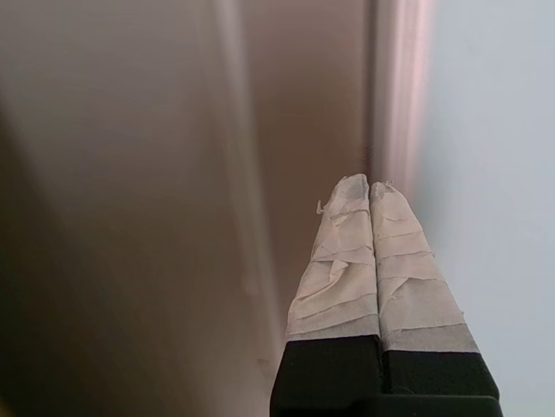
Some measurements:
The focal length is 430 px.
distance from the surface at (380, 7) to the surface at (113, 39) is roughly nine centimetres
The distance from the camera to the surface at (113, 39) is sixteen centimetres.
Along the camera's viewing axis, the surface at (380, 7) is fifteen centimetres out.
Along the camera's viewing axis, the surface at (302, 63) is sixteen centimetres out.
